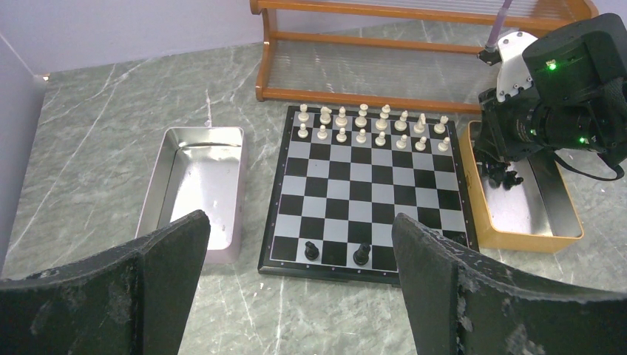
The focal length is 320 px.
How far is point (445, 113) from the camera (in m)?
0.56
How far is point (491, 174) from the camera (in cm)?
49.0
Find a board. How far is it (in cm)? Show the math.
Position in the image: (349, 183)
Endpoints: (272, 189), (469, 203)
Apparent size = √((469 − 272)² + (203 − 189)²) = 197 px
True size ≈ 27.9 cm
Depth = focal length × true size / apparent size = 320 × 27.9 / 197 = 45.3 cm
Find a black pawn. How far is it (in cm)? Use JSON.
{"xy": [362, 254], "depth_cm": 38.8}
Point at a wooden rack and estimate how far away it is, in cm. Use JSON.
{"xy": [543, 18], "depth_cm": 46.5}
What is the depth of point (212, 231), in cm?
43.4
